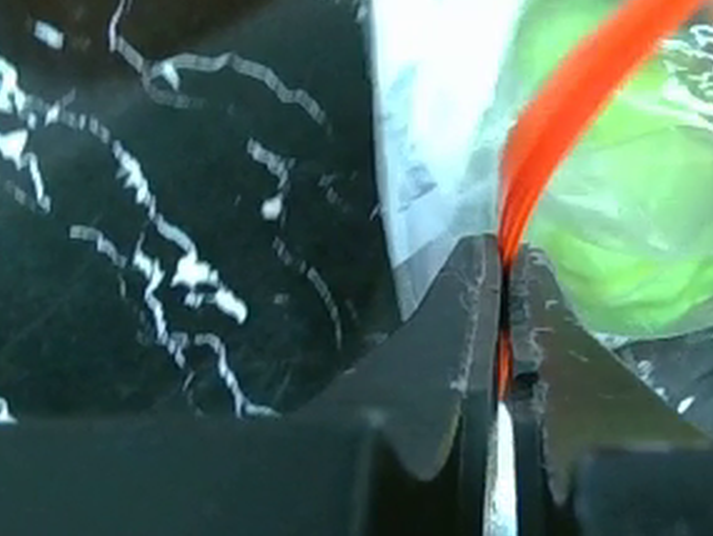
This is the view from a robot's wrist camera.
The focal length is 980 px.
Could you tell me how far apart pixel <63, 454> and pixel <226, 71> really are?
30.0 cm
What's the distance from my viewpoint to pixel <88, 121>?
32.3 cm
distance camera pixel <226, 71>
32.8 cm
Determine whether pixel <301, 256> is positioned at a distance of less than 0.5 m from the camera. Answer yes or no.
Yes
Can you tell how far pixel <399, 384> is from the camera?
9.6 cm
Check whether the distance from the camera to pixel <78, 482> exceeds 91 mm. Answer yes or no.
No
